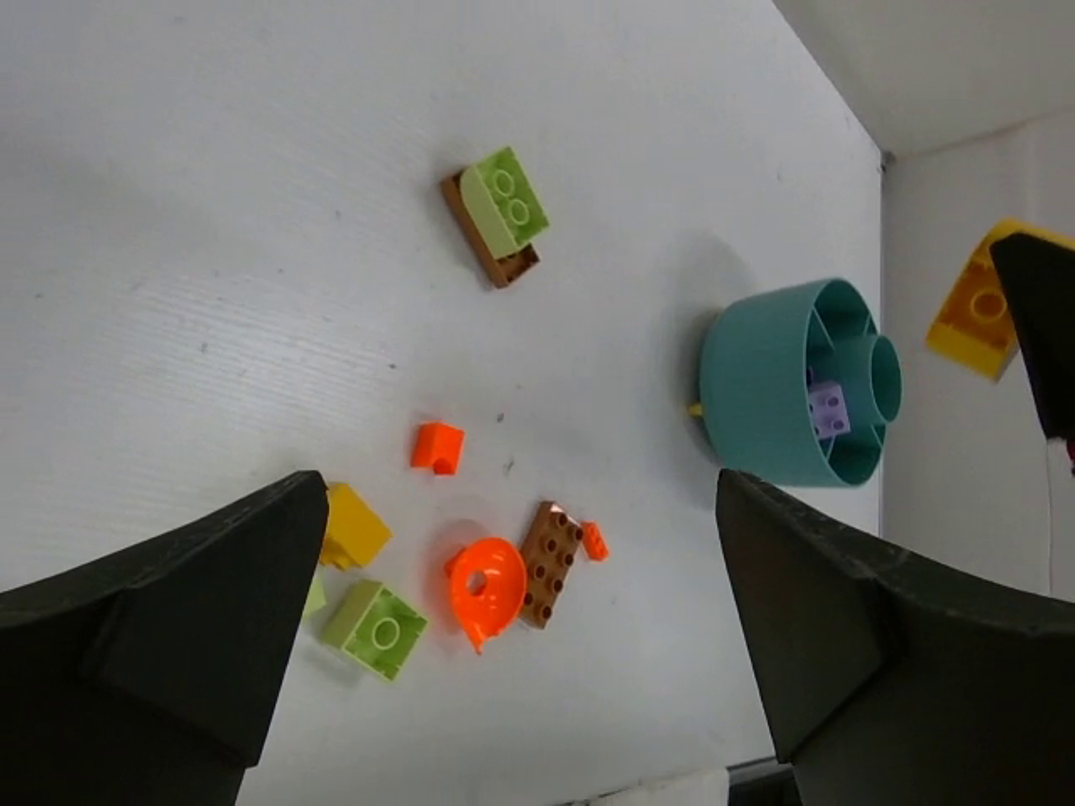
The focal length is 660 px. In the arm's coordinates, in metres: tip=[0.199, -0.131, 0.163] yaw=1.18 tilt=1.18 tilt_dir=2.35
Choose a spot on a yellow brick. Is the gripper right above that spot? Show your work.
Yellow brick: pixel (356, 533)
Spot straight below the gripper: (255, 492)
Error right in the picture ≈ 0.030 m
Error up in the picture ≈ -0.016 m
Picture right, in the arm's axes = (cos(yaw), sin(yaw)) = (cos(1.18), sin(1.18)) = (0.381, 0.925)
Picture up, in the arm's axes = (-sin(yaw), cos(yaw)) = (-0.925, 0.381)
Move = error right × picture right + error up × picture up = 0.030 × (0.381, 0.925) + (-0.016) × (-0.925, 0.381) = (0.026, 0.022) m
Goal = tip + move = (0.199, -0.131) + (0.026, 0.022) = (0.225, -0.109) m
Distance to move = √(0.026² + 0.022²) = 0.034 m
Lined up (within 0.02 m)? 0.034 ≥ 0.02, so no
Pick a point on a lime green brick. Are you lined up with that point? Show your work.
Lime green brick: pixel (375, 628)
Spot straight below the gripper: (255, 492)
Error right in the picture ≈ 0.046 m
Error up in the picture ≈ -0.057 m
Picture right, in the arm's axes = (cos(yaw), sin(yaw)) = (cos(1.18), sin(1.18)) = (0.381, 0.925)
Picture up, in the arm's axes = (-sin(yaw), cos(yaw)) = (-0.925, 0.381)
Move = error right × picture right + error up × picture up = 0.046 × (0.381, 0.925) + (-0.057) × (-0.925, 0.381) = (0.070, 0.021) m
Goal = tip + move = (0.199, -0.131) + (0.070, 0.021) = (0.269, -0.110) m
Distance to move = √(0.070² + 0.021²) = 0.073 m
Lined up (within 0.02 m)? 0.073 ≥ 0.02, so no
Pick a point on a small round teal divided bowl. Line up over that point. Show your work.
Small round teal divided bowl: pixel (785, 336)
Spot straight below the gripper: (255, 492)
Error right in the picture ≈ 0.301 m
Error up in the picture ≈ 0.100 m
Picture right, in the arm's axes = (cos(yaw), sin(yaw)) = (cos(1.18), sin(1.18)) = (0.381, 0.925)
Picture up, in the arm's axes = (-sin(yaw), cos(yaw)) = (-0.925, 0.381)
Move = error right × picture right + error up × picture up = 0.301 × (0.381, 0.925) + 0.100 × (-0.925, 0.381) = (0.022, 0.317) m
Goal = tip + move = (0.199, -0.131) + (0.022, 0.317) = (0.221, 0.186) m
Distance to move = √(0.022² + 0.317²) = 0.318 m
Already lined up (within 0.02 m)? 0.318 ≥ 0.02, so no
